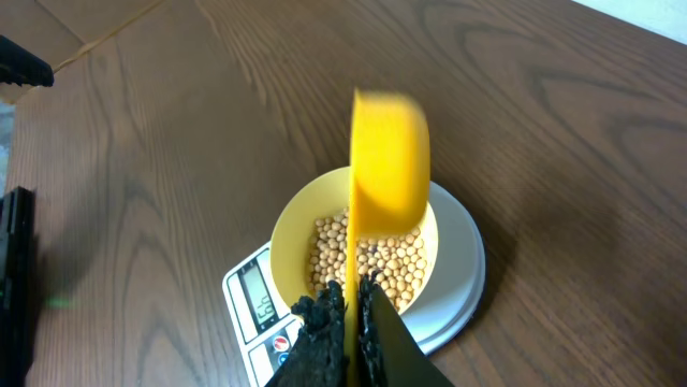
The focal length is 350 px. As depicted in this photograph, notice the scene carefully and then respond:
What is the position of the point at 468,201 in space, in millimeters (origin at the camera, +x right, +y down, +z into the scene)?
(114, 9, 309)

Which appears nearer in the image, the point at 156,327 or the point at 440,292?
the point at 440,292

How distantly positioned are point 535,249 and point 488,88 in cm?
17.8

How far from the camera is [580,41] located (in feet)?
1.163

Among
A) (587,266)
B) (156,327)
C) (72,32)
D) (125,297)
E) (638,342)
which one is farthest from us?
(72,32)

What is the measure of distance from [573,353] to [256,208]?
1.006 ft

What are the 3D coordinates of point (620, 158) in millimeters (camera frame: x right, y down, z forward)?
(232, -27, 285)

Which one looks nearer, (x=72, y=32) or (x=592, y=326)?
(x=592, y=326)

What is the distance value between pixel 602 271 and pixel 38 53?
1.016m

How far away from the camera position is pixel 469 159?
0.329m

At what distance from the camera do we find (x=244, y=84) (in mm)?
506

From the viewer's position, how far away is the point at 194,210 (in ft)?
1.356

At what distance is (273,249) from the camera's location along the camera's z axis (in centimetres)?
25.3

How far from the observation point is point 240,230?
14.79 inches

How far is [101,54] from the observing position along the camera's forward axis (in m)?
0.725

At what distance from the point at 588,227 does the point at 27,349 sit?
58.2 cm

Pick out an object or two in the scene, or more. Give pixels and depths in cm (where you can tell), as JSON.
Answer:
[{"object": "scoop", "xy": [392, 161]}, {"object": "bowl", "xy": [283, 232], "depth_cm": 26.4}, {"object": "scale", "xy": [459, 282], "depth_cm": 24.2}]

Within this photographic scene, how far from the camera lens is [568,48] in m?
0.355
